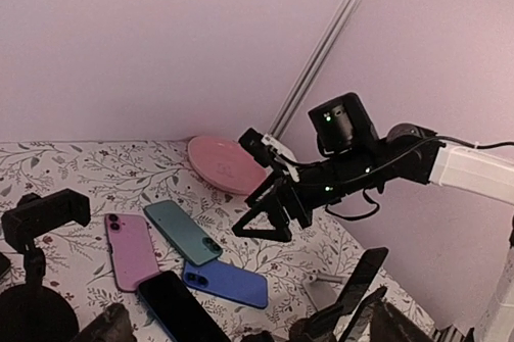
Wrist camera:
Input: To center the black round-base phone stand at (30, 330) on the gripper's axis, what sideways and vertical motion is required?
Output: Shift 248 mm to the left and 229 mm down.
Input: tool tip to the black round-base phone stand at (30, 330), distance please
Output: My estimate: 359 mm.
